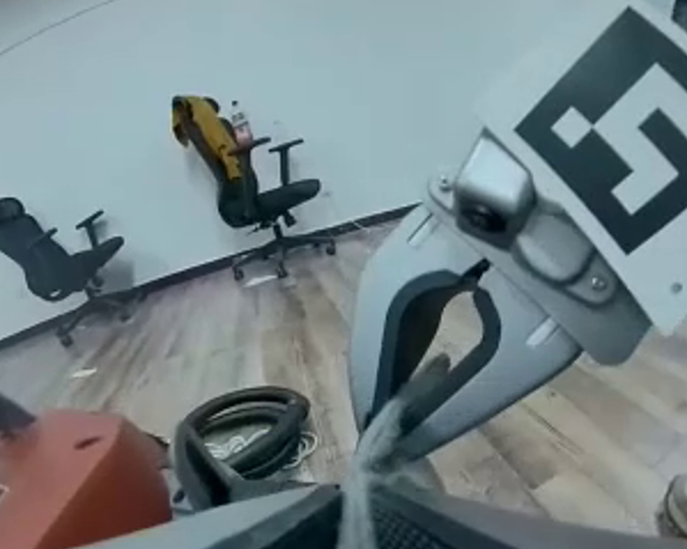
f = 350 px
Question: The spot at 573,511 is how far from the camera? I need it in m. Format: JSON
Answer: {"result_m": 0.40}

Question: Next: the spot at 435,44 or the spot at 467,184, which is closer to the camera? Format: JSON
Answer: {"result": "spot at 467,184"}

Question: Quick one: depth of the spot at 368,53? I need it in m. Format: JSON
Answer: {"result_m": 2.47}

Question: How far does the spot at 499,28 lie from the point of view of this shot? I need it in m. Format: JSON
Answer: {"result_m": 2.64}

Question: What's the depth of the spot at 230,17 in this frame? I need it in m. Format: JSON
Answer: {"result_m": 2.18}

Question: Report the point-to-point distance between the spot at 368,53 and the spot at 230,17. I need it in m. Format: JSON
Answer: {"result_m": 1.04}

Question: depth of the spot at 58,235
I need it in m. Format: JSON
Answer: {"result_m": 2.22}

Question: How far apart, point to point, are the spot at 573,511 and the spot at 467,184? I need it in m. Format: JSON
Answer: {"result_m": 0.58}

